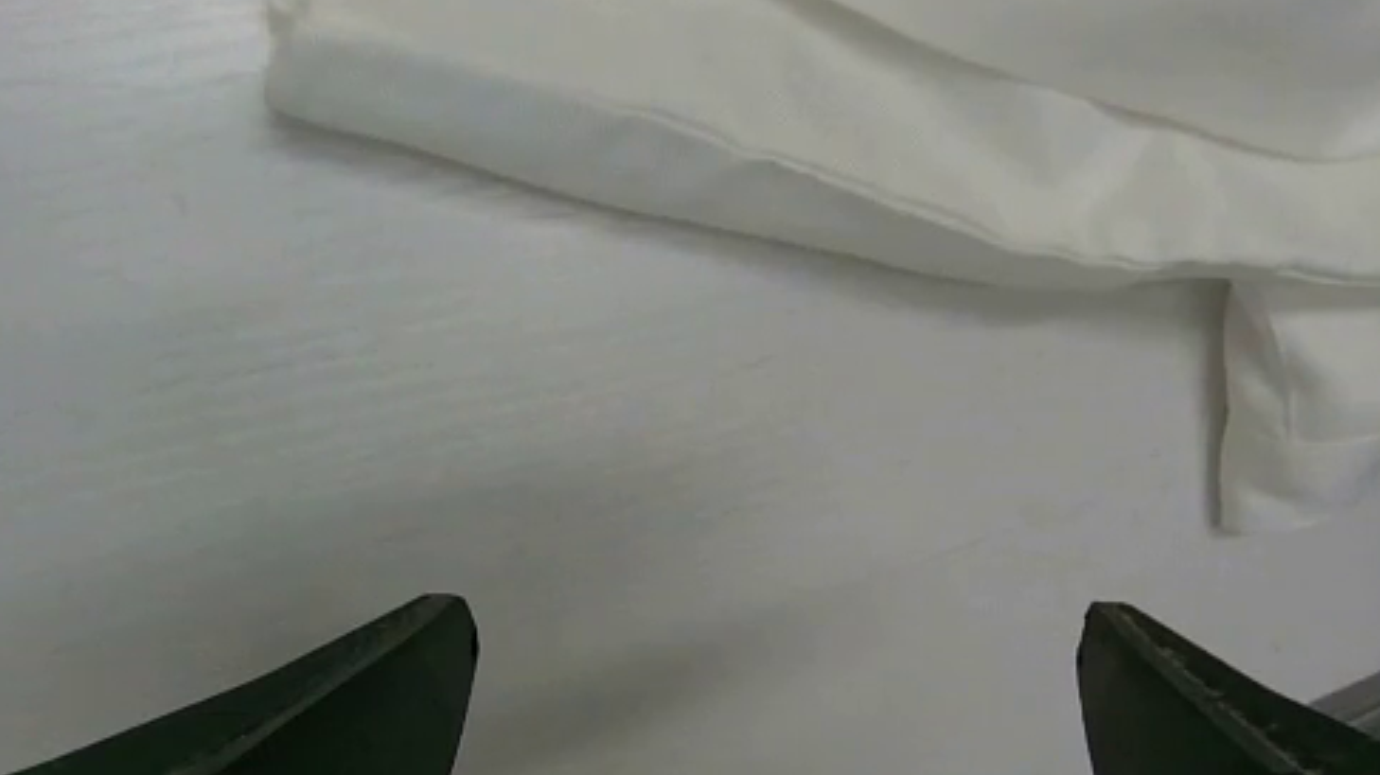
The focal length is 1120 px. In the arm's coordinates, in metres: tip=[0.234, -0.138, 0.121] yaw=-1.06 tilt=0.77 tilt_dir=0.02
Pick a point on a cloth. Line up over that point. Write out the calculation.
Cloth: pixel (1023, 126)
Spot straight below the gripper: (584, 474)
Offset right in the image ≈ 0.095 m
Offset up in the image ≈ 0.075 m
Image right, in the arm's axes = (cos(yaw), sin(yaw)) = (cos(-1.06), sin(-1.06)) = (0.489, -0.872)
Image up, in the arm's axes = (-sin(yaw), cos(yaw)) = (0.872, 0.489)
Move = offset right × image right + offset up × image up = 0.095 × (0.489, -0.872) + 0.075 × (0.872, 0.489) = (0.112, -0.046) m
New position = tip + move = (0.234, -0.138) + (0.112, -0.046) = (0.346, -0.184) m
Distance to move = √(0.112² + (-0.046)²) = 0.121 m
Lined up before the move (within 0.02 m)? 0.121 ≥ 0.02, so no
